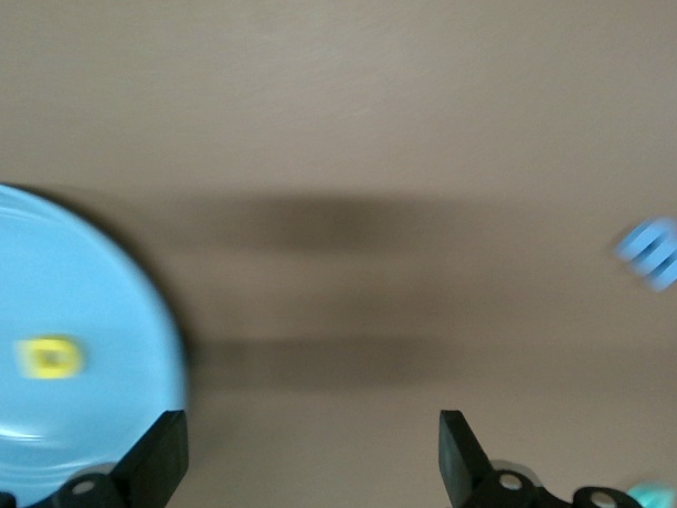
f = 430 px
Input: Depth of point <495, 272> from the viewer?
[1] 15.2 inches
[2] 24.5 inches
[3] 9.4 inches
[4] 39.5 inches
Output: [3]
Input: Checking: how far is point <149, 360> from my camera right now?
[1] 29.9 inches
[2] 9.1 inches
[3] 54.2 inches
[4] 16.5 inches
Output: [2]
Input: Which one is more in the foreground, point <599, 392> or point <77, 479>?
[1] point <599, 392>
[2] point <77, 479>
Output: [2]
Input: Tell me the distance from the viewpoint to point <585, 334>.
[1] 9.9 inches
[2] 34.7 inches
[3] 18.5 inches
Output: [1]
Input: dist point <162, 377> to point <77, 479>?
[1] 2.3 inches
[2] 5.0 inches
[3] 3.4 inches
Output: [2]
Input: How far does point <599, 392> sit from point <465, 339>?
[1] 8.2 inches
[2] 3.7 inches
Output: [2]
